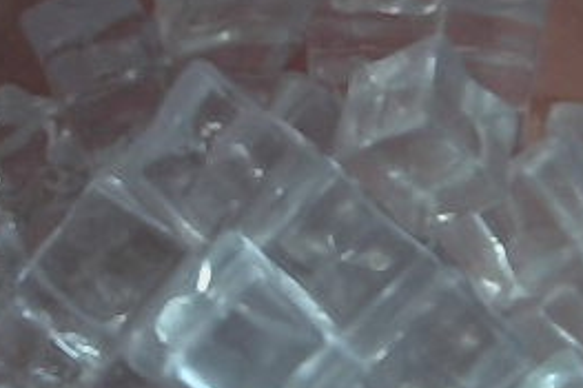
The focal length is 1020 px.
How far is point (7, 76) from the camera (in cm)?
17.9
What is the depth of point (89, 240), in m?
0.170
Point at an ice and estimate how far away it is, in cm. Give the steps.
Position in the image: (426, 136)
Edge pixels: (361, 69), (490, 202)
Apparent span = √((490 − 361)² + (202 − 69)²) = 185 px
Actual span ≈ 3.2 cm
Depth = focal length × actual span / apparent span = 1020 × 3.2 / 185 = 17.6 cm
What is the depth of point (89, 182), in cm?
17.4
